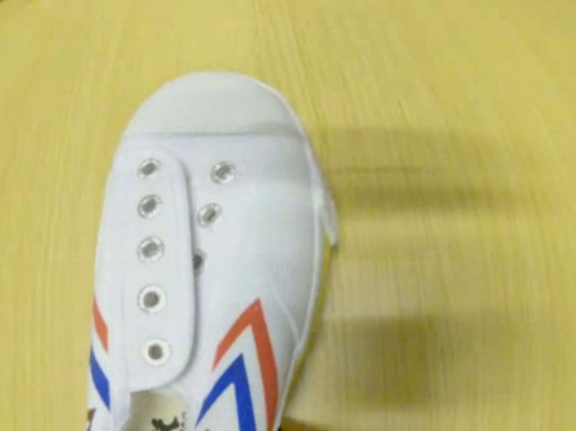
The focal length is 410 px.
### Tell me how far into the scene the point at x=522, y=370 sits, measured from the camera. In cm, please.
14.2 cm

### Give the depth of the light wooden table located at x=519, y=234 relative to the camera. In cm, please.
16.7 cm

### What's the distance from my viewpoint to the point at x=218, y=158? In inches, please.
5.5 in

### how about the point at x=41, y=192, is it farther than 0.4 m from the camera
nope

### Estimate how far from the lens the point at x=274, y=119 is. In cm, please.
15.0 cm

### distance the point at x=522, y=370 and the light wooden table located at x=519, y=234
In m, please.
0.069 m

